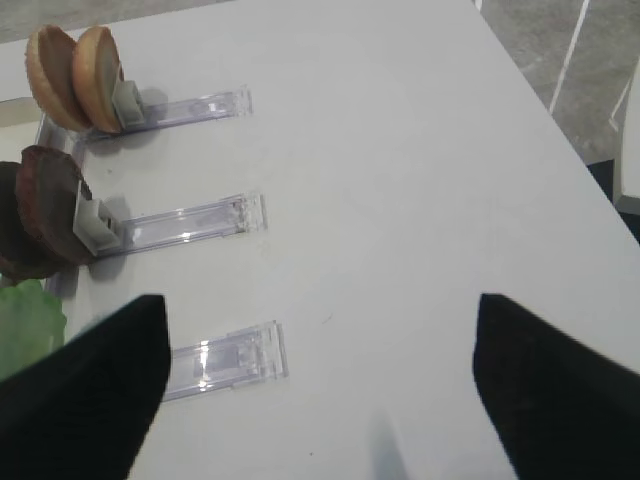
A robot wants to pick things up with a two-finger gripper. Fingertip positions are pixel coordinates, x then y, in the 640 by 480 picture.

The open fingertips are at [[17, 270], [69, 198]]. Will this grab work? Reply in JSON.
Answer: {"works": false, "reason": "finger_hits_object"}

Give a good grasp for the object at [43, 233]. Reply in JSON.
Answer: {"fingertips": [[11, 219], [88, 164]]}

